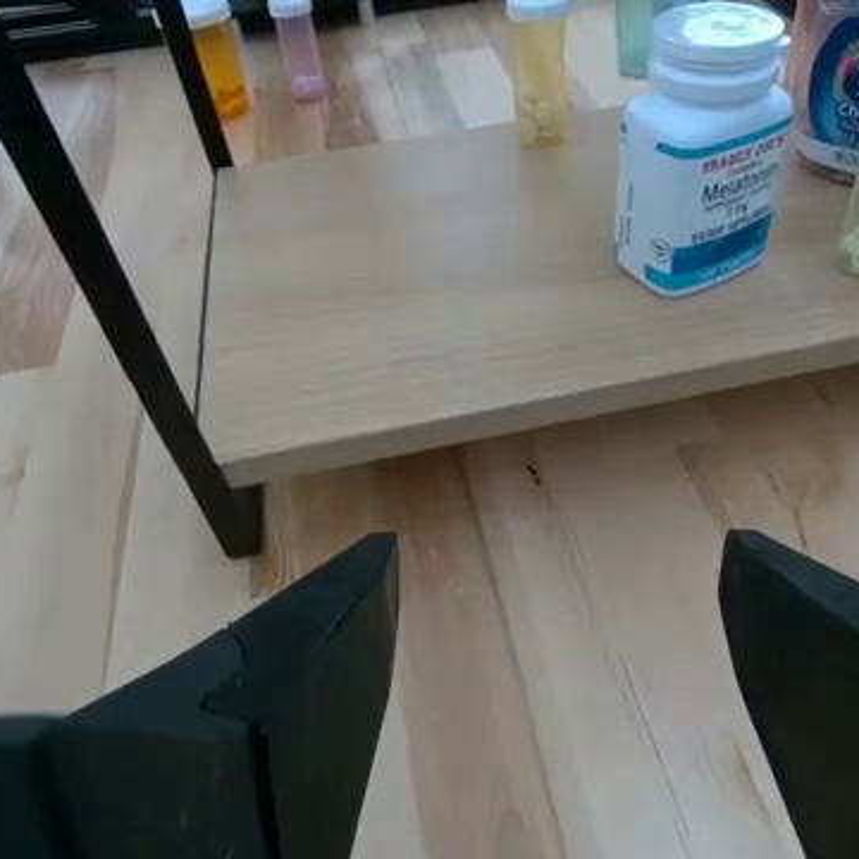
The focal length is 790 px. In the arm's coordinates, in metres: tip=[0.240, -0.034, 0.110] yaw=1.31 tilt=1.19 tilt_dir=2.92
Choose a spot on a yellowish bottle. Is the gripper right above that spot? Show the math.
Yellowish bottle: pixel (538, 63)
Where the gripper would land: below the image
Gap right in the image ≈ 0.002 m
Gap up in the image ≈ 0.292 m
Image right, in the arm's axes = (cos(yaw), sin(yaw)) = (cos(1.31), sin(1.31)) = (0.258, 0.966)
Image up, in the arm's axes = (-sin(yaw), cos(yaw)) = (-0.966, 0.258)
Move = gap right · image right + gap up · image up = 0.002 · (0.258, 0.966) + 0.292 · (-0.966, 0.258) = (-0.282, 0.077) m
Goal = tip + move = (0.240, -0.034) + (-0.282, 0.077) = (-0.042, 0.043) m
Distance to move = √((-0.282)² + 0.077²) = 0.292 m
Lined up (within 0.02 m)? 0.292 ≥ 0.02, so no
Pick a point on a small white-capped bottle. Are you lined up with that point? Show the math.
Small white-capped bottle: pixel (707, 127)
Where the gripper would land: below the image
Gap right in the image ≈ 0.050 m
Gap up in the image ≈ 0.168 m
Image right, in the arm's axes = (cos(yaw), sin(yaw)) = (cos(1.31), sin(1.31)) = (0.258, 0.966)
Image up, in the arm's axes = (-sin(yaw), cos(yaw)) = (-0.966, 0.258)
Move = gap right · image right + gap up · image up = 0.050 · (0.258, 0.966) + 0.168 · (-0.966, 0.258) = (-0.149, 0.092) m
Goal = tip + move = (0.240, -0.034) + (-0.149, 0.092) = (0.091, 0.058) m
Distance to move = √((-0.149)² + 0.092²) = 0.175 m
Lined up (within 0.02 m)? 0.175 ≥ 0.02, so no
